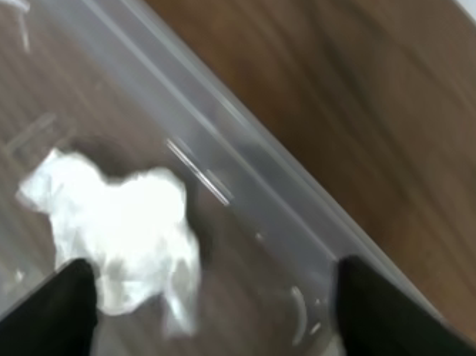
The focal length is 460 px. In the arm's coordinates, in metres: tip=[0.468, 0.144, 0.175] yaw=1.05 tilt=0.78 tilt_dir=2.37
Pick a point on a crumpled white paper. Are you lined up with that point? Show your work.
Crumpled white paper: pixel (119, 224)
Spot straight below the gripper: (137, 266)
Error right in the image ≈ -0.012 m
Error up in the image ≈ 0.022 m
Image right, in the arm's axes = (cos(yaw), sin(yaw)) = (cos(1.05), sin(1.05)) = (0.498, 0.867)
Image up, in the arm's axes = (-sin(yaw), cos(yaw)) = (-0.867, 0.498)
Move = error right * image right + error up * image up = -0.012 * (0.498, 0.867) + 0.022 * (-0.867, 0.498) = (-0.025, 0.001) m
New position = tip + move = (0.468, 0.144) + (-0.025, 0.001) = (0.443, 0.145) m
Distance to move = sqrt((-0.025)^2 + 0.001^2) = 0.025 m
Lined up (within 0.02 m)? 0.025 >= 0.02, so no
